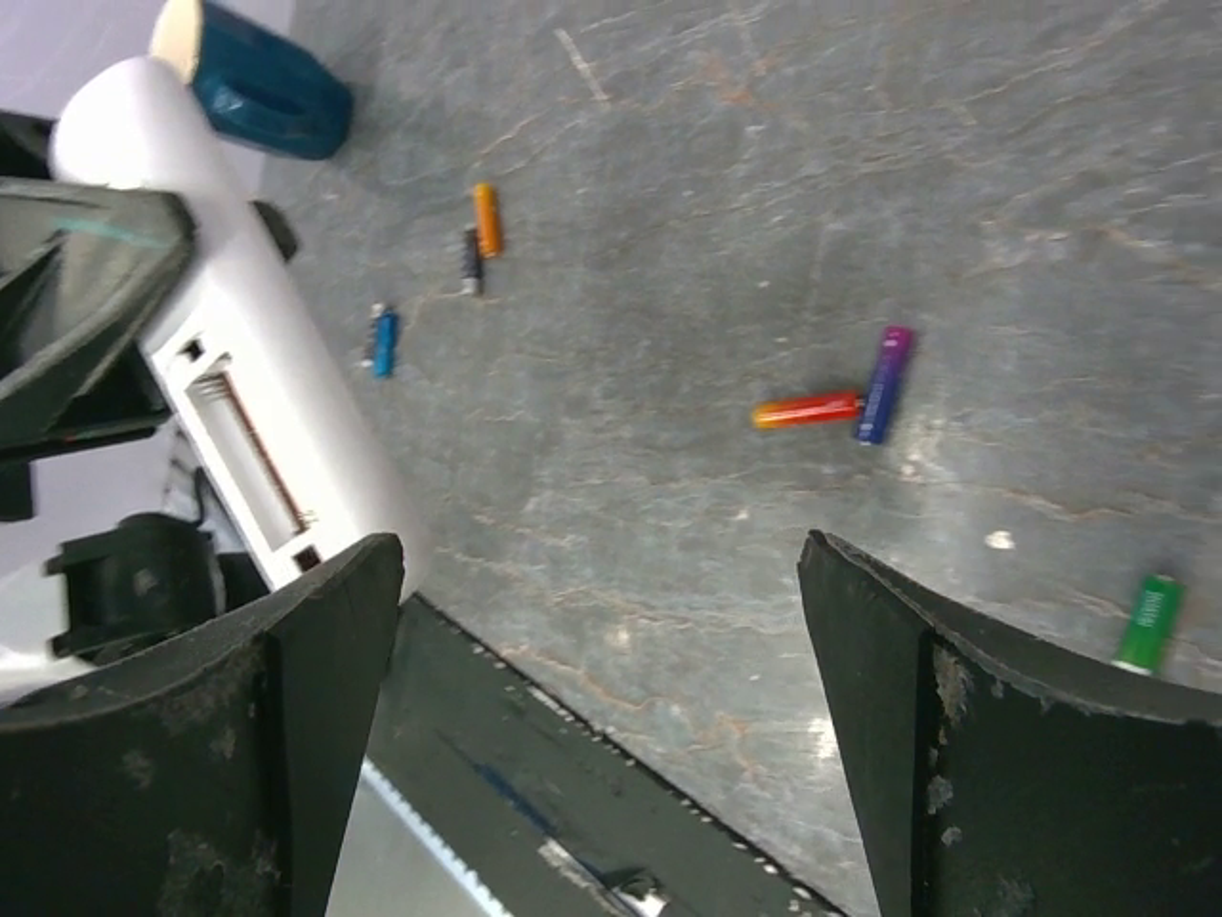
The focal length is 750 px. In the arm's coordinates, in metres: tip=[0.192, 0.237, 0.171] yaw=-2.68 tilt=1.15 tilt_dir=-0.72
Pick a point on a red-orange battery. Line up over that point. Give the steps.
Red-orange battery: at (842, 405)
Spot straight below the gripper: (886, 545)
Error right in the picture ≈ -0.010 m
Error up in the picture ≈ 0.052 m
Picture right, in the arm's axes = (cos(yaw), sin(yaw)) = (cos(-2.68), sin(-2.68)) = (-0.895, -0.445)
Picture up, in the arm's axes = (-sin(yaw), cos(yaw)) = (0.445, -0.895)
Move = error right · picture right + error up · picture up = -0.010 · (-0.895, -0.445) + 0.052 · (0.445, -0.895) = (0.032, -0.042) m
Target = tip + move = (0.192, 0.237) + (0.032, -0.042) = (0.224, 0.195) m
Length of the move = √(0.032² + (-0.042)²) = 0.053 m
Lined up before moving (within 0.02 m)? 0.053 ≥ 0.02, so no
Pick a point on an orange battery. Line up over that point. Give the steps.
Orange battery: at (485, 195)
Spot straight below the gripper: (886, 545)
Error right in the picture ≈ -0.213 m
Error up in the picture ≈ 0.201 m
Picture right, in the arm's axes = (cos(yaw), sin(yaw)) = (cos(-2.68), sin(-2.68)) = (-0.895, -0.445)
Picture up, in the arm's axes = (-sin(yaw), cos(yaw)) = (0.445, -0.895)
Move = error right · picture right + error up · picture up = -0.213 · (-0.895, -0.445) + 0.201 · (0.445, -0.895) = (0.280, -0.085) m
Target = tip + move = (0.192, 0.237) + (0.280, -0.085) = (0.472, 0.152) m
Length of the move = √(0.280² + (-0.085)²) = 0.293 m
Lined up before moving (within 0.02 m)? 0.293 ≥ 0.02, so no
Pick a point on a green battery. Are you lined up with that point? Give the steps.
Green battery: at (1152, 621)
Spot straight below the gripper: (886, 545)
Error right in the picture ≈ 0.079 m
Error up in the picture ≈ -0.023 m
Picture right, in the arm's axes = (cos(yaw), sin(yaw)) = (cos(-2.68), sin(-2.68)) = (-0.895, -0.445)
Picture up, in the arm's axes = (-sin(yaw), cos(yaw)) = (0.445, -0.895)
Move = error right · picture right + error up · picture up = 0.079 · (-0.895, -0.445) + (-0.023) · (0.445, -0.895) = (-0.081, -0.015) m
Target = tip + move = (0.192, 0.237) + (-0.081, -0.015) = (0.111, 0.222) m
Length of the move = √((-0.081)² + (-0.015)²) = 0.082 m
Lined up (within 0.02 m)? 0.082 ≥ 0.02, so no
